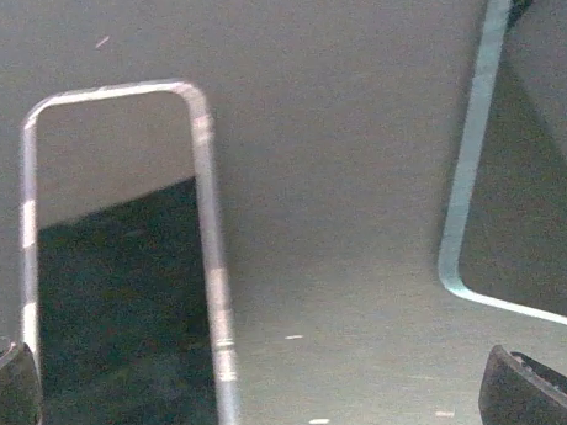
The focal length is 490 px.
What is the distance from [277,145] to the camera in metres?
0.200

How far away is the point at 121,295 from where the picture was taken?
7.41 inches

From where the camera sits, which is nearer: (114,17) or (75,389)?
(75,389)

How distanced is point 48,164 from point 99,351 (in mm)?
81

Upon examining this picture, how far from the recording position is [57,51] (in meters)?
0.209

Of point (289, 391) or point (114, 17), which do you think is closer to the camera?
point (289, 391)

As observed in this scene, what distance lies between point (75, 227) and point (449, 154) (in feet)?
0.508

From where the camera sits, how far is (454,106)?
0.203m

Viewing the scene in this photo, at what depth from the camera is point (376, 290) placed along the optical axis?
190 mm

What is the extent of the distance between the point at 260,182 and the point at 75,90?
0.091 meters

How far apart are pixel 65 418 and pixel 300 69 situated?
0.552ft

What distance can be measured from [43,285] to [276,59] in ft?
0.440

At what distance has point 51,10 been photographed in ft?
0.698

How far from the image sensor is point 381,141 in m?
0.200

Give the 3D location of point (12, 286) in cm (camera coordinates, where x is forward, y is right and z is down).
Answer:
(19.1, -11.0, 3.0)

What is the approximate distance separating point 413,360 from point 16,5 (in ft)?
0.754

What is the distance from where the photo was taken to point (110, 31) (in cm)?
21.0

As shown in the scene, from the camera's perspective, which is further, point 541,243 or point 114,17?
point 114,17

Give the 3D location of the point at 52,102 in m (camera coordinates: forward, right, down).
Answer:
(0.204, -0.101, -0.048)

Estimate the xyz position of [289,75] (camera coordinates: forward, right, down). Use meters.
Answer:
(0.206, 0.002, -0.058)

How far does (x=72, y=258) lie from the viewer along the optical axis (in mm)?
191
